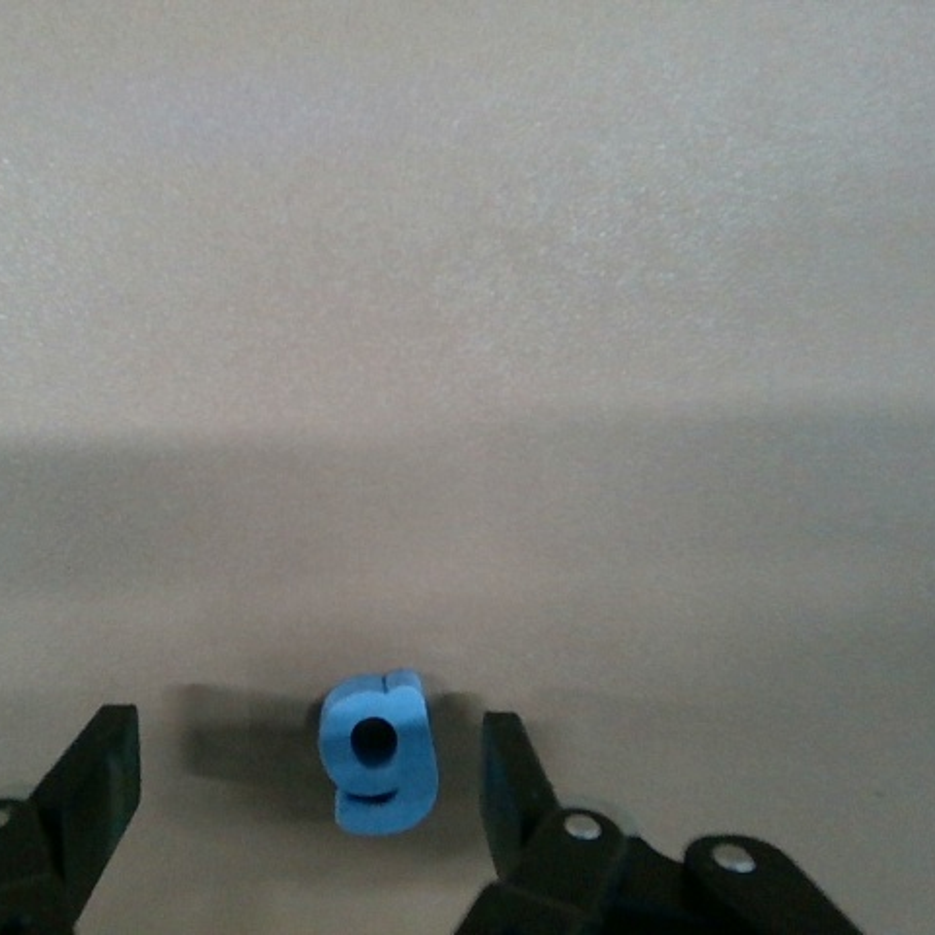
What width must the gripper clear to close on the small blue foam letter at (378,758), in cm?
2.3

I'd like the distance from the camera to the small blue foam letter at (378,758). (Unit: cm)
16.2

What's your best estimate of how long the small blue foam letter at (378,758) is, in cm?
3.4

